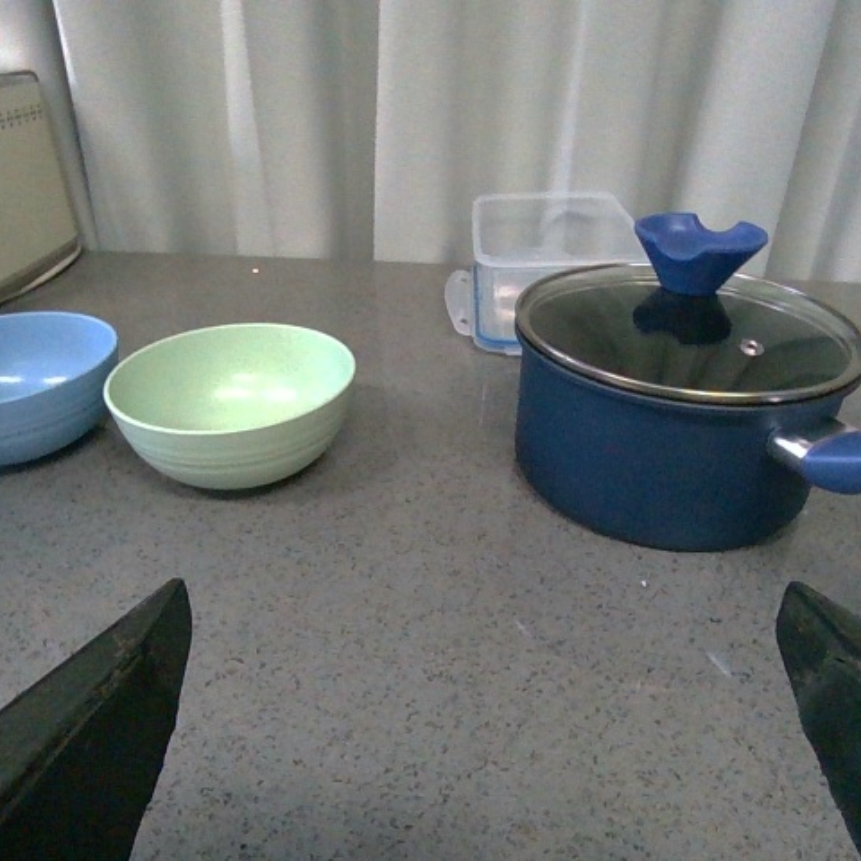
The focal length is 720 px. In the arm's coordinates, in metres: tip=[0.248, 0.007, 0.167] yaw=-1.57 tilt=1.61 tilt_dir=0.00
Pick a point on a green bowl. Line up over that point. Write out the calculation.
Green bowl: pixel (234, 404)
Where the gripper would land: below the picture
Error right in the picture ≈ -0.122 m
Error up in the picture ≈ 0.323 m
Picture right, in the arm's axes = (cos(yaw), sin(yaw)) = (cos(-1.57), sin(-1.57)) = (0.001, -1.000)
Picture up, in the arm's axes = (-sin(yaw), cos(yaw)) = (1.000, 0.001)
Move = error right × picture right + error up × picture up = -0.122 × (0.001, -1.000) + 0.323 × (1.000, 0.001) = (0.323, 0.122) m
Target = tip + move = (0.248, 0.007) + (0.323, 0.122) = (0.571, 0.129) m
Distance to move = √(0.323² + 0.122²) = 0.345 m
Lined up to begin with (within 0.02 m)? 0.345 ≥ 0.02, so no
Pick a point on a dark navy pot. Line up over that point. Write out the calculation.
Dark navy pot: pixel (680, 422)
Where the gripper would land: below the picture
Error right in the picture ≈ 0.104 m
Error up in the picture ≈ 0.194 m
Picture right, in the arm's axes = (cos(yaw), sin(yaw)) = (cos(-1.57), sin(-1.57)) = (0.001, -1.000)
Picture up, in the arm's axes = (-sin(yaw), cos(yaw)) = (1.000, 0.001)
Move = error right × picture right + error up × picture up = 0.104 × (0.001, -1.000) + 0.194 × (1.000, 0.001) = (0.194, -0.104) m
Target = tip + move = (0.248, 0.007) + (0.194, -0.104) = (0.442, -0.097) m
Distance to move = √(0.194² + (-0.104)²) = 0.220 m
Lined up to begin with (within 0.02 m)? 0.220 ≥ 0.02, so no
